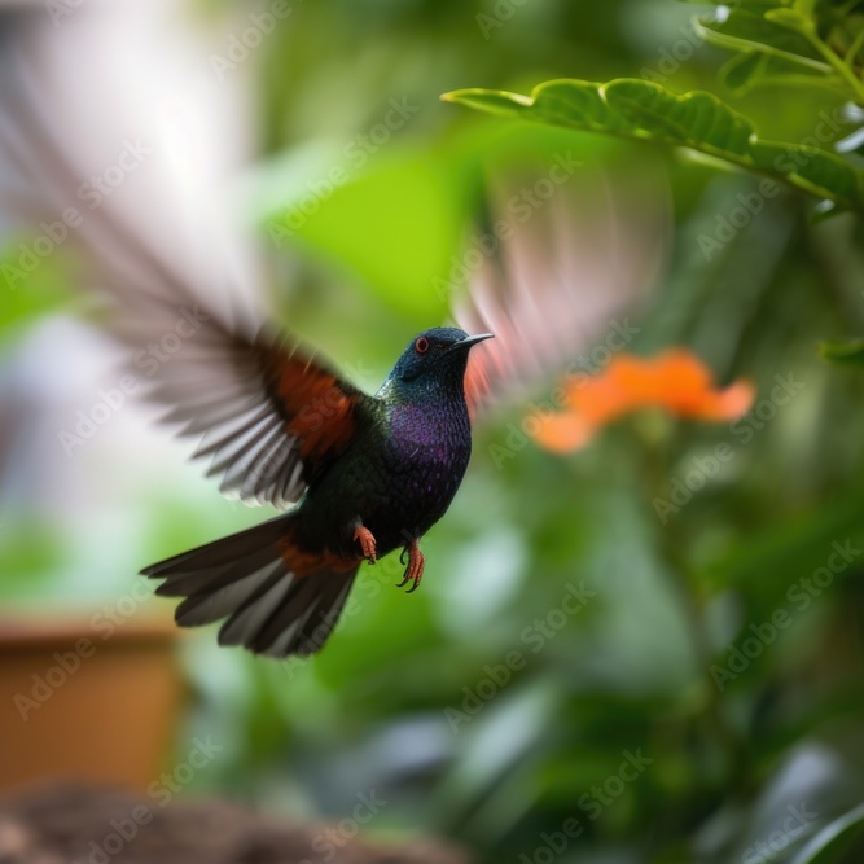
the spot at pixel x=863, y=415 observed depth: 88.6 cm.
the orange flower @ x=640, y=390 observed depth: 55.7 cm.
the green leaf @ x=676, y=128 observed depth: 40.5 cm.
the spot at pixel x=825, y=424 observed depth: 89.1 cm.
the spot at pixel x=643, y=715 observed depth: 77.7 cm.
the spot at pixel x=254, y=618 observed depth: 33.5 cm.
